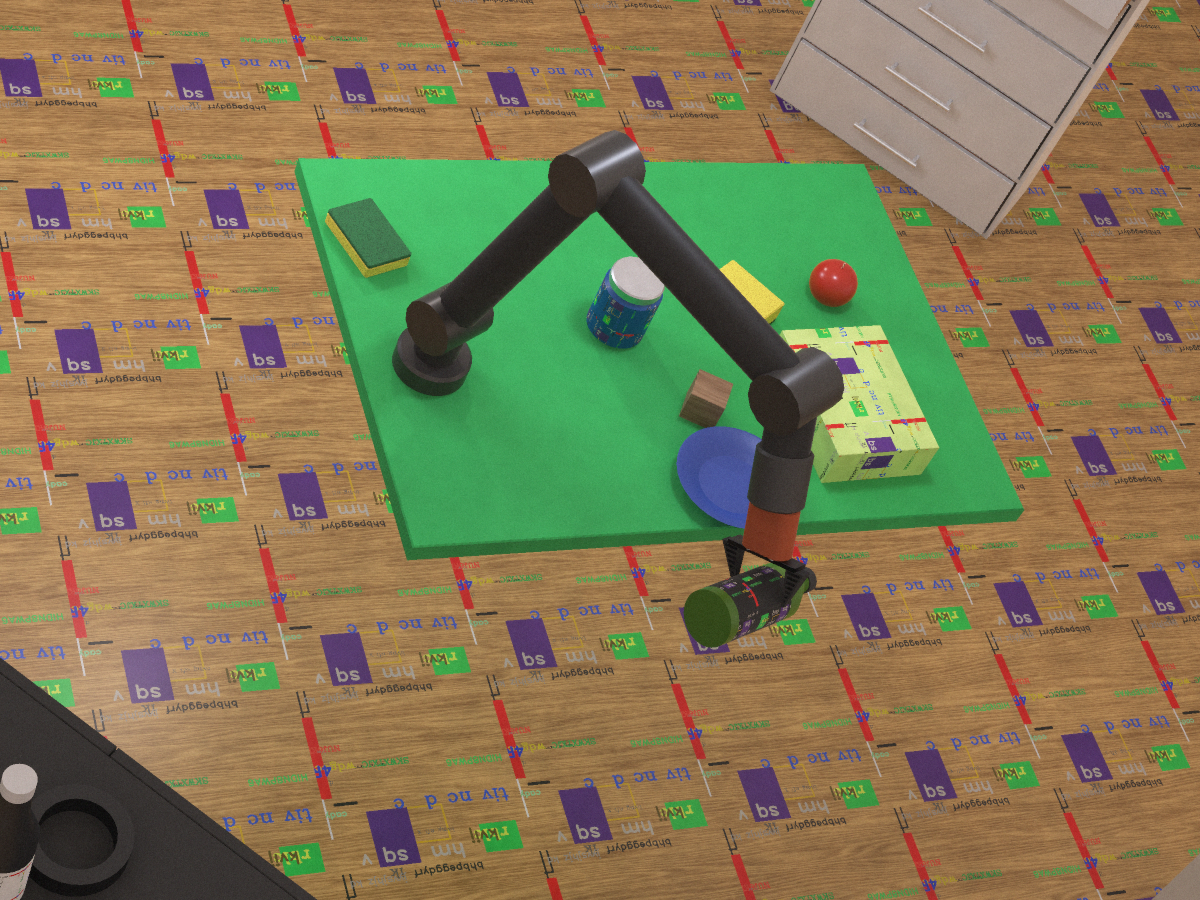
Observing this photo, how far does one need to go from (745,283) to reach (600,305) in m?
0.243

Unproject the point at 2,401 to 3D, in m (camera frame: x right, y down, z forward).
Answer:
(-0.966, -0.078, 3.863)

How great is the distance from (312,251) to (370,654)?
0.852 meters

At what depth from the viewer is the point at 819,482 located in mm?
3131

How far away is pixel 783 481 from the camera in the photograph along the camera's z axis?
8.838ft

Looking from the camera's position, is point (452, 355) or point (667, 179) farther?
point (667, 179)

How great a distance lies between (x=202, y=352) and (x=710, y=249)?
43.45 inches

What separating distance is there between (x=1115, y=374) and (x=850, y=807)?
1291 mm

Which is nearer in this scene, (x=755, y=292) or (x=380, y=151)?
(x=755, y=292)

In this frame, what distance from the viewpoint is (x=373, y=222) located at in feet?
10.264

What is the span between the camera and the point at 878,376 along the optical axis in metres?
3.199

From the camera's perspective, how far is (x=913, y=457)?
10.346 ft

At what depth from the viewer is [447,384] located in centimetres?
299.4

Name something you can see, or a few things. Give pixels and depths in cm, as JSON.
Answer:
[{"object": "jar", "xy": [625, 303], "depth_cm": 309.6}, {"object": "plate", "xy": [718, 471], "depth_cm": 308.1}]

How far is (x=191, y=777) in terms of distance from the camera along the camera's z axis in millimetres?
3553

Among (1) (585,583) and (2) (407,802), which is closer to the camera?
(2) (407,802)

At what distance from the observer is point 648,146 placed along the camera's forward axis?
4.741 meters

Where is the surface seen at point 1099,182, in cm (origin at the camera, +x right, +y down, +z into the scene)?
(107.3, -57.4, 513.3)
